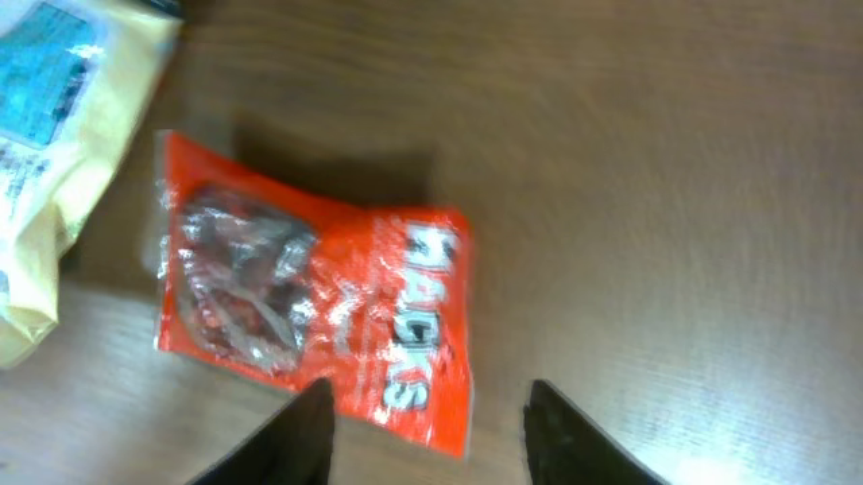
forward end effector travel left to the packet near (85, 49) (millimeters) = 128
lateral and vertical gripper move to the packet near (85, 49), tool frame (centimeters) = 14.6 to the left / 6.9 up
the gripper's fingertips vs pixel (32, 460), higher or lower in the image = higher
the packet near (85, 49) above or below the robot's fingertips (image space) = above
